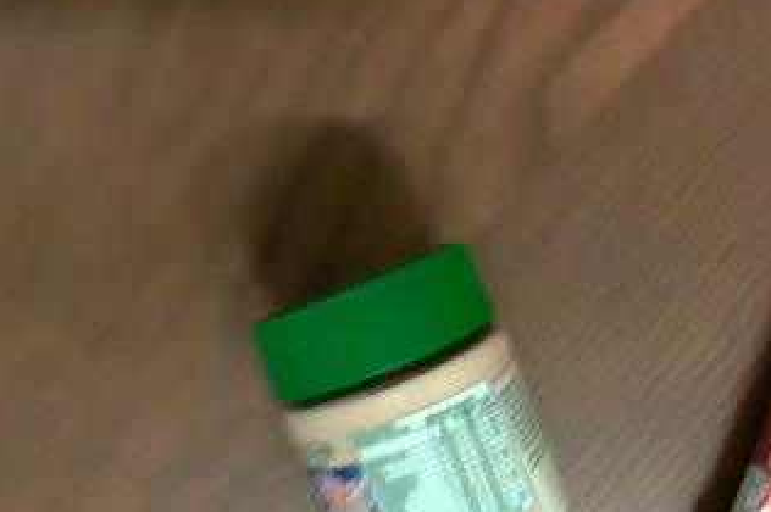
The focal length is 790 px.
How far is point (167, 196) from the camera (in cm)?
26.0
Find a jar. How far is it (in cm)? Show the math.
Location: (391, 371)
Edges: (311, 477), (523, 388)
Size in the image = sqrt((523 - 311)^2 + (477 - 388)^2) = 230 px
Actual size ≈ 5.9 cm
Distance = focal length * actual size / size in the image = 790 * 5.9 / 230 = 20.3 cm
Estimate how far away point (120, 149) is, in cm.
25.9
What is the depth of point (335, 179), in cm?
25.5
